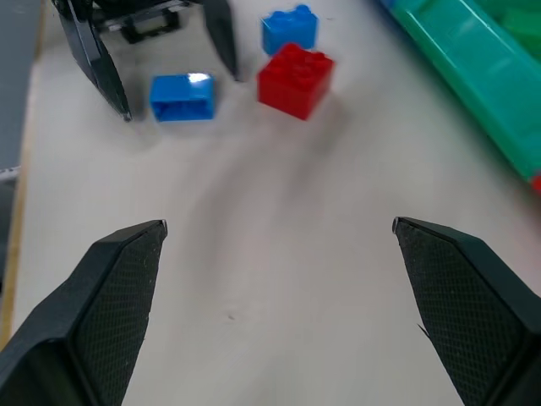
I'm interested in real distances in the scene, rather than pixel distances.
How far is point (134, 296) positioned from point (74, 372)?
22 millimetres

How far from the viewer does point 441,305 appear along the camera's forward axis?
0.253 ft

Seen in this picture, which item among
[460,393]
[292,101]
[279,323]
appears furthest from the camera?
[292,101]

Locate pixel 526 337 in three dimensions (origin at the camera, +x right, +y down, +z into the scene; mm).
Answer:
(43, 23, 55)

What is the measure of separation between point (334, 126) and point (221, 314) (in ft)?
0.386

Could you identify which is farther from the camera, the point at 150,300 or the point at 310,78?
the point at 310,78

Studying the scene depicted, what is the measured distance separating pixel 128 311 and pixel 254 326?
7.2cm

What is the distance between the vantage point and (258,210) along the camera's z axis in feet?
0.537

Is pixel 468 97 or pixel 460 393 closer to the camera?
pixel 460 393

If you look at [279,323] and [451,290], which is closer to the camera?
[451,290]

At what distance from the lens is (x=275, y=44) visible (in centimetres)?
20.0

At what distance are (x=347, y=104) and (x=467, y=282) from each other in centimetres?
14.9

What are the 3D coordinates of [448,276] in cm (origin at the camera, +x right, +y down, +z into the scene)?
(4.1, 1.7, 7.5)

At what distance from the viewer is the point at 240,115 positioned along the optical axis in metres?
0.191

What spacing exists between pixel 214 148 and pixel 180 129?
2.4 cm

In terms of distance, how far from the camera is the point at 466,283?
0.225ft

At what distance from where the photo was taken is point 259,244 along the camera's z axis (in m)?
0.155

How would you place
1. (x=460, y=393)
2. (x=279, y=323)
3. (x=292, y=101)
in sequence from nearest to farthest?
(x=460, y=393) < (x=279, y=323) < (x=292, y=101)

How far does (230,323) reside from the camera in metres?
0.135

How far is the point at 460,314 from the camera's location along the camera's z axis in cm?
7.0

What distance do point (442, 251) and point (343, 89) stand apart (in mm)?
149

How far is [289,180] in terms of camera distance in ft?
0.564

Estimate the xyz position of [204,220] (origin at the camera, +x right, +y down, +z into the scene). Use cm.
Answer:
(-2.9, 0.9, 16.0)
